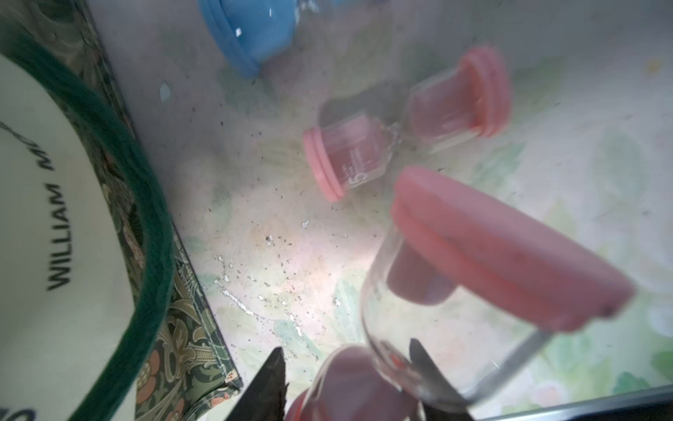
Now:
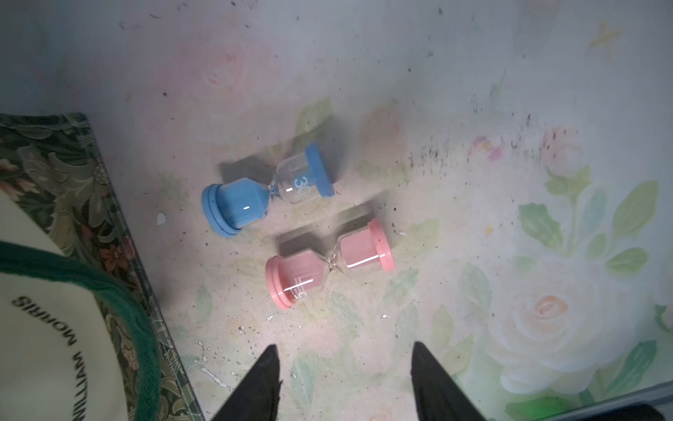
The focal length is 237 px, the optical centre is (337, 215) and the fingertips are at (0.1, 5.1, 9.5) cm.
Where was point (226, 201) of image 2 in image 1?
[237, 9]
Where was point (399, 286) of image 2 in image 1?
[492, 171]
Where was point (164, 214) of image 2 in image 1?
[168, 85]
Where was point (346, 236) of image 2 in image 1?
[422, 86]
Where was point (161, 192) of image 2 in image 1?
[162, 53]
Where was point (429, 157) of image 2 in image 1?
out of view
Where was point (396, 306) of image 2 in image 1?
[485, 204]
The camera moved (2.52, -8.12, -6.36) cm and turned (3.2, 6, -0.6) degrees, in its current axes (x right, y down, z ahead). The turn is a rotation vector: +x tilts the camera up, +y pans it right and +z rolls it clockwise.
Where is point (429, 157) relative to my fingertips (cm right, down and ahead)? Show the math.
In image 1: out of view, so can't triangulate
Estimated depth ≈ 21.7 cm
Right of the camera ≈ 8.4 cm
Down from the camera ≈ -5.0 cm
Offset = (right, down, depth) - fingertips = (8.4, -5.0, 21.7) - (0.1, 5.1, 9.5) = (8.3, -10.1, 12.2) cm
Is that point where the fingertips would close? no
